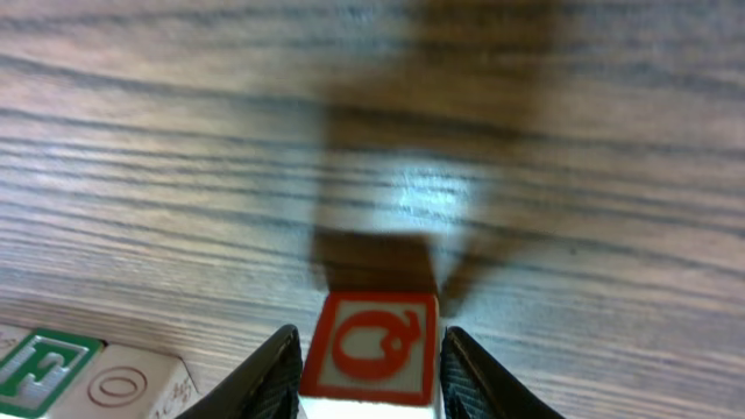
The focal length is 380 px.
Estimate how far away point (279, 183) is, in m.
0.08
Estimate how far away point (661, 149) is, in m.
0.07
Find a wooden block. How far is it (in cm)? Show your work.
Position in the image: (370, 364)
Endpoints: (309, 355), (435, 355)
Apparent size = 435 - 309 = 126 px
Physical size ≈ 2.9 cm
Distance = focal length × physical size / apparent size = 380 × 2.9 / 126 = 8.7 cm
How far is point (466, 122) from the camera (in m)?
0.07
